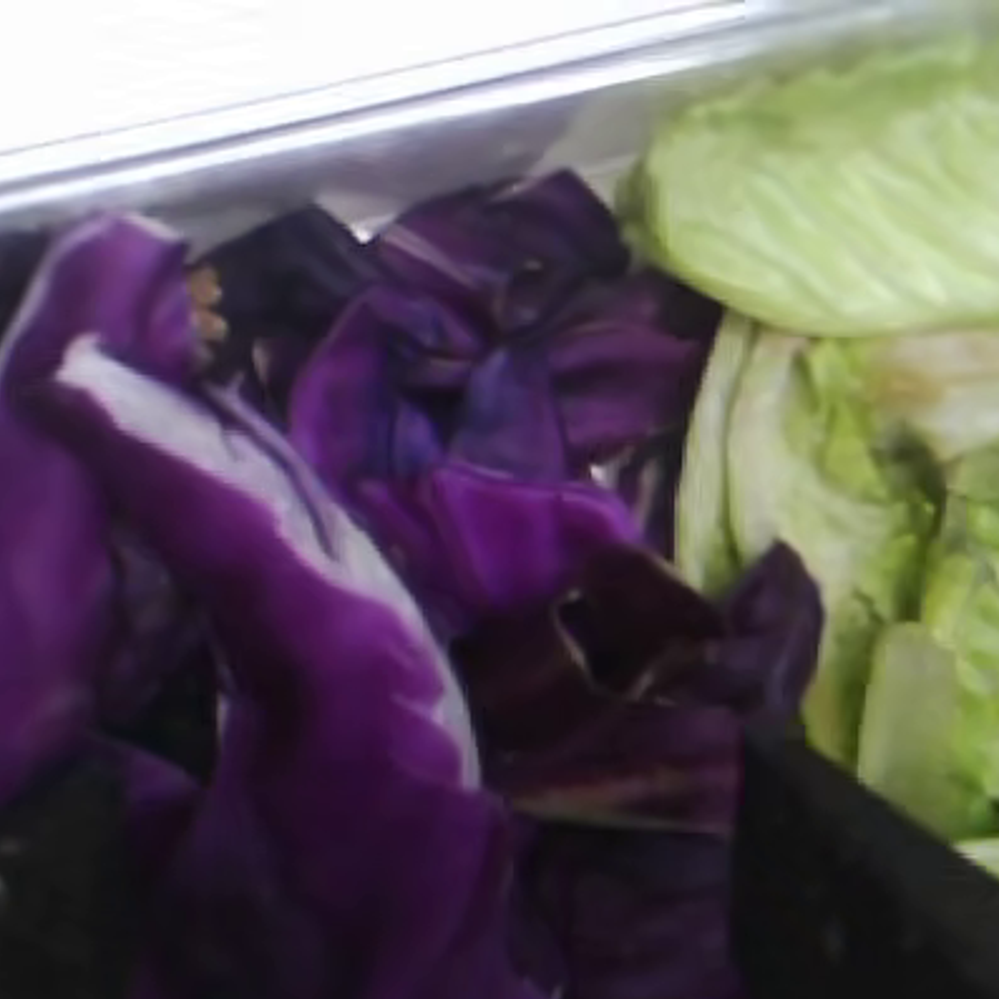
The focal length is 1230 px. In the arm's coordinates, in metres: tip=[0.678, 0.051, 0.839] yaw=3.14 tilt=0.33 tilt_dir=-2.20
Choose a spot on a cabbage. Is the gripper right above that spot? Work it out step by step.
Cabbage: at (939, 182)
Going straight down, the gripper lands at: (420, 806)
Error right in the picture ≈ 0.062 m
Error up in the picture ≈ 0.066 m
Picture right, in the arm's axes = (cos(yaw), sin(yaw)) = (cos(3.14), sin(3.14)) = (-1.000, 0.002)
Picture up, in the arm's axes = (-sin(yaw), cos(yaw)) = (-0.002, -1.000)
Move = error right × picture right + error up × picture up = 0.062 × (-1.000, 0.002) + 0.066 × (-0.002, -1.000) = (-0.062, -0.066) m
New position = tip + move = (0.678, 0.051) + (-0.062, -0.066) = (0.616, -0.015) m
Length of the move = √((-0.062)² + (-0.066)²) = 0.091 m
Lined up (within 0.02 m)? 0.091 ≥ 0.02, so no
